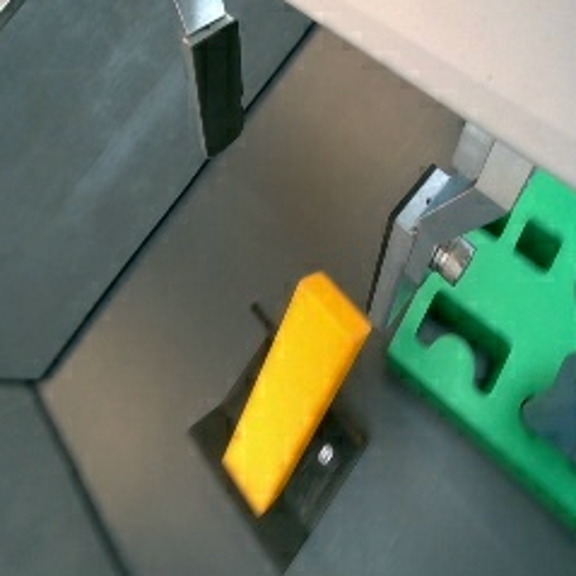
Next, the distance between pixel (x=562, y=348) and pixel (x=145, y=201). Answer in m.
0.402
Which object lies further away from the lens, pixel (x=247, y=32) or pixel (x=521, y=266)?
pixel (x=247, y=32)
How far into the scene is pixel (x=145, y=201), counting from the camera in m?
0.418
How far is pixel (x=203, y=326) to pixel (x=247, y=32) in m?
0.256
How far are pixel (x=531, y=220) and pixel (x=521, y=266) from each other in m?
0.031
